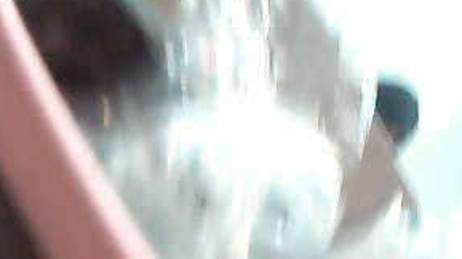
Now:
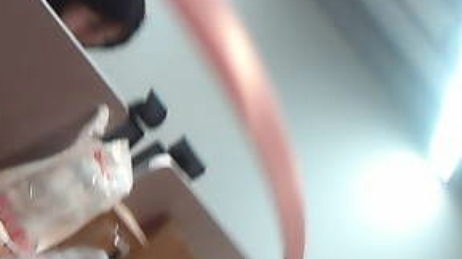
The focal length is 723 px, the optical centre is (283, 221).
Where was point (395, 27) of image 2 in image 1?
out of view
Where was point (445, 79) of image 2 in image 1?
out of view
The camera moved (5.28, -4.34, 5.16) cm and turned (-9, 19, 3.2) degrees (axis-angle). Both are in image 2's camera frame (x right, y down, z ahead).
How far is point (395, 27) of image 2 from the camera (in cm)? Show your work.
Match in image 1: out of view, so can't triangulate
Depth by eye ≈ 494.5 cm
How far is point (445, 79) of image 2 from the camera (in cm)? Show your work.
Match in image 1: out of view, so can't triangulate
Depth by eye ≈ 470.1 cm
